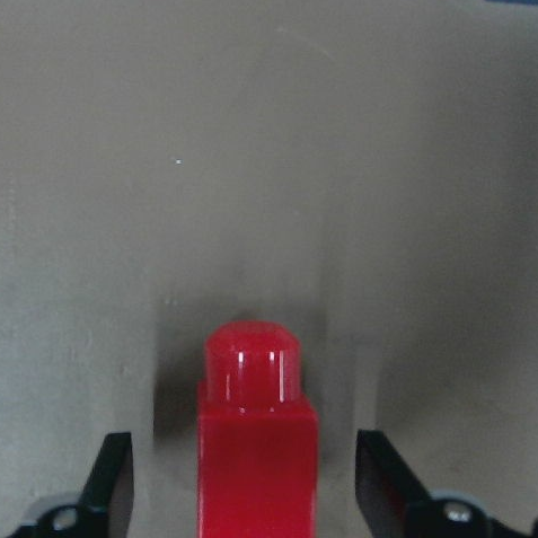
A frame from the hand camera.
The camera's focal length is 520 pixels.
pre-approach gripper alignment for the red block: right: 0.00 metres, up: 0.02 metres
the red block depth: 0.14 metres
